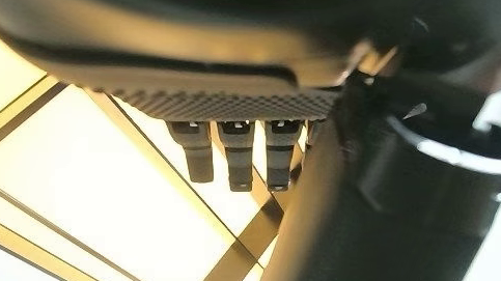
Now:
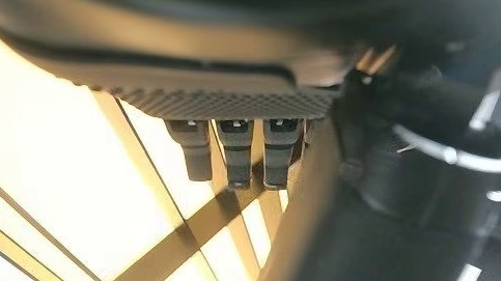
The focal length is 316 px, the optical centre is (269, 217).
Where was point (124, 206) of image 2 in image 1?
[183, 236]
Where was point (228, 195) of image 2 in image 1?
[272, 205]
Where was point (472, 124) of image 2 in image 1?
on the gripper
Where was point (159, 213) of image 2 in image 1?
[213, 235]
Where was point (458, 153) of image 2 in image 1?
on the gripper
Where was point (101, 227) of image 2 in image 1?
[167, 258]
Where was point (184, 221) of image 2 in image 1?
[236, 237]
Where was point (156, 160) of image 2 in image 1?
[200, 189]
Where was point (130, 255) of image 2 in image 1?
[196, 277]
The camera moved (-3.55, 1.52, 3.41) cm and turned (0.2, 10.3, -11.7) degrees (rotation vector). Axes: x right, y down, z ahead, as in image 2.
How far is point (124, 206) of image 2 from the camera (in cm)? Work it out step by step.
Match in image 1: (183, 236)
Lens distortion: small
With the camera's turn undone = (183, 236) rotated by (-0.2, -10.3, 11.7) degrees = (116, 213)
Shift in x = 116 - 124 = -8 px, too small to triangulate
Estimated depth ≈ 67.8 cm
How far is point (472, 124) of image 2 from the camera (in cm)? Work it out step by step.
Match in image 1: it moves with the camera, so can't triangulate
Estimated depth ≈ 5.3 cm
